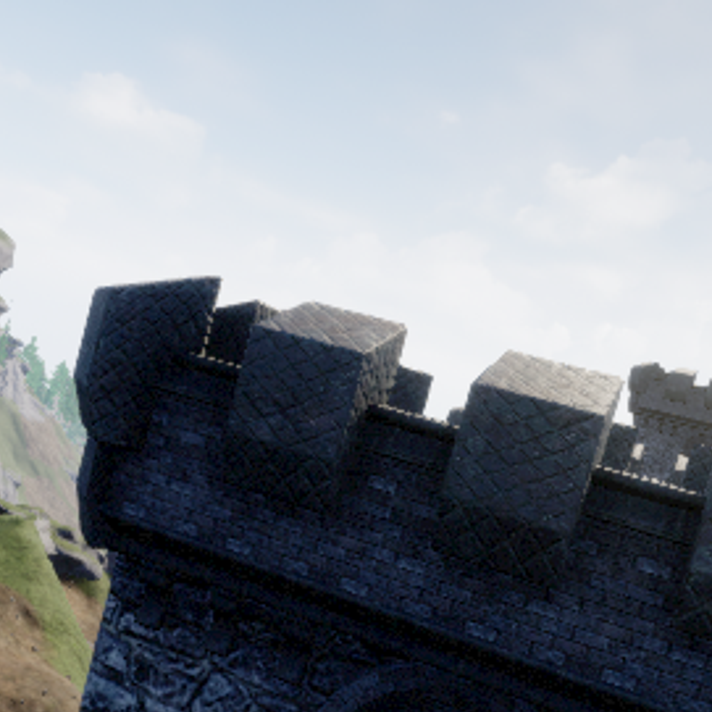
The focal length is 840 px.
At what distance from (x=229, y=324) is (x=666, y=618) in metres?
7.48

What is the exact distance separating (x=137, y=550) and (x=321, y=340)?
358 cm

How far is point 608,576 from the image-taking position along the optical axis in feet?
27.0

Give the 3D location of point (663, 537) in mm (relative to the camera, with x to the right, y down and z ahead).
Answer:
(3062, 1835, 8049)

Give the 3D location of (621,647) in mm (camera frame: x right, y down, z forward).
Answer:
(2705, 2991, 8092)

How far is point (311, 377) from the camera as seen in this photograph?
909 centimetres

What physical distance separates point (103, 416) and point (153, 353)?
95 cm

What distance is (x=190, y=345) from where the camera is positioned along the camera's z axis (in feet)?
34.3

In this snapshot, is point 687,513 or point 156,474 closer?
point 687,513

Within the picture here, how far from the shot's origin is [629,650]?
8.06 meters

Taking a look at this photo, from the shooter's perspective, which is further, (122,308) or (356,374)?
(122,308)

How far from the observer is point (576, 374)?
909 centimetres

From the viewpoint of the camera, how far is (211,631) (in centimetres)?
1001

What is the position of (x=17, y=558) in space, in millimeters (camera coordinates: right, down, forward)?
(-17343, 10661, 42806)

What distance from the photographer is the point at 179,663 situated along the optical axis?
10.2 metres

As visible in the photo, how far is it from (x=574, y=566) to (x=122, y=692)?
6.08 metres

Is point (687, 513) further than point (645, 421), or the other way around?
point (645, 421)

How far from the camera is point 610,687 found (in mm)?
8014

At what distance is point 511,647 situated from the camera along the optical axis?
8.46 meters

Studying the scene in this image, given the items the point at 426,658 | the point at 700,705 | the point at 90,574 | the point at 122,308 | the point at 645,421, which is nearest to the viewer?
the point at 700,705

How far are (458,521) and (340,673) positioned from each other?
2.64 m

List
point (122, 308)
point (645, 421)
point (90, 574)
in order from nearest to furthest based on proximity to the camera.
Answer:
point (122, 308) < point (645, 421) < point (90, 574)

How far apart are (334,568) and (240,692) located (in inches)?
87.1
